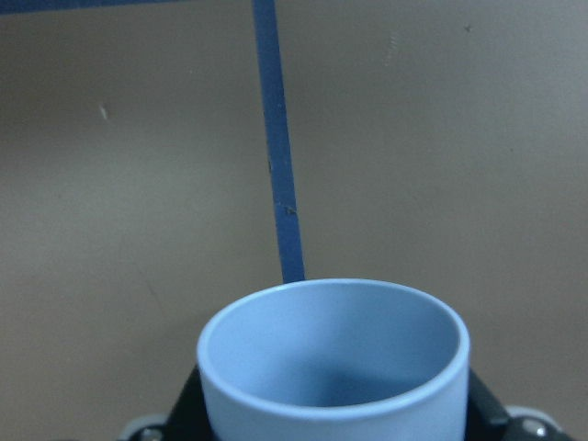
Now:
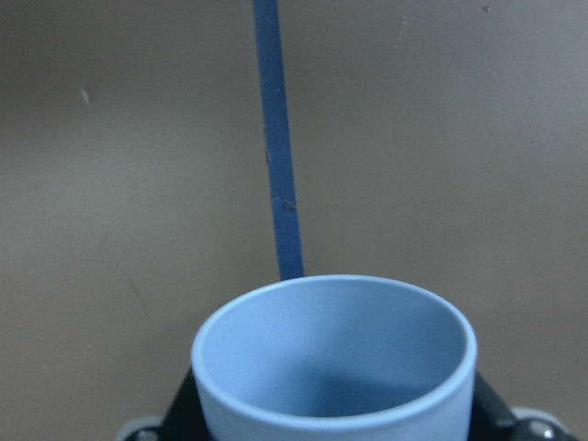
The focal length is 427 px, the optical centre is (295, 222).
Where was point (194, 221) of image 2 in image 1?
[203, 226]
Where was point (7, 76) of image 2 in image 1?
[33, 95]
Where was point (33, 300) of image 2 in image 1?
[57, 299]
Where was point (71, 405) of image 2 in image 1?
[92, 395]
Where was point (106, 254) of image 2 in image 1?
[123, 256]
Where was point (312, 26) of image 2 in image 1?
[310, 46]
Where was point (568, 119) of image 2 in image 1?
[545, 129]
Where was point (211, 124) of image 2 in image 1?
[219, 137]
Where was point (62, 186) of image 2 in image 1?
[83, 194]
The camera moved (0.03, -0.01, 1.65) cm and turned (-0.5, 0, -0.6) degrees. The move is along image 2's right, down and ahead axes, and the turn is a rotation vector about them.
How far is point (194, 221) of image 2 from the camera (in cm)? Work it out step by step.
Same point in image 1: (203, 226)
Lens distortion: small
Corrected for the turn = (203, 226) rotated by (0.5, 0, 0.6) degrees = (203, 221)
Parallax in x = 203 - 194 = 9 px, too small to triangulate
Depth ~ 17.2 cm
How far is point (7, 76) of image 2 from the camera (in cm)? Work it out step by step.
Same point in image 1: (33, 95)
Lens distortion: small
Corrected for the turn = (33, 95) rotated by (0.5, 0, 0.6) degrees = (34, 88)
Parallax in x = 34 - 7 = 27 px
Pixels from centre = 34 - 295 = -261 px
Depth = (focal length * move right - pixels from centre * move ahead) / parallax = (427 * 0.03 - (-261) * 1.65) / 27 = (12.81 - (-430.65)) / 27 = 443.46 / 27 = 16.4 cm
